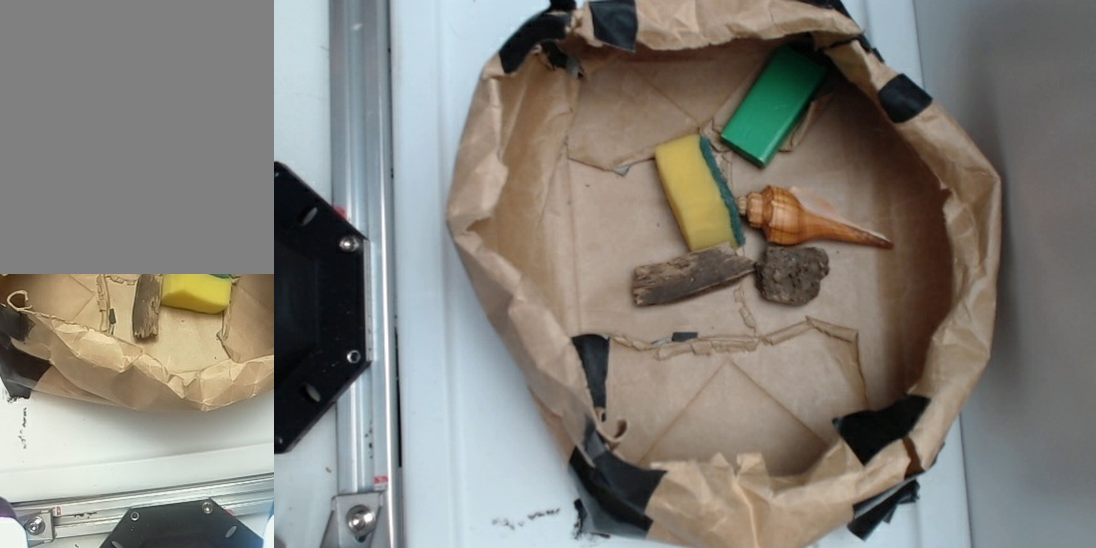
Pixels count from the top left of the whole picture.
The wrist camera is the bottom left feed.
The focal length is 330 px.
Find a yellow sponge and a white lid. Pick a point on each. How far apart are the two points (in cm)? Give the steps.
Yellow sponge: at (195, 289), depth ≈ 27.2 cm
White lid: at (132, 445), depth ≈ 28.1 cm
Offset across the image ≈ 14.1 cm
Depth offset = 28.1 - 27.2 = 0.9 cm
Straight-line distance = √(offset across the image² + depth offset²) = √(14.1² + 0.9²) = 14.1 cm
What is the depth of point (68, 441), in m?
0.28
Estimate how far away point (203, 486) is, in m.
0.28
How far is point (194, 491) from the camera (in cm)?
27.8
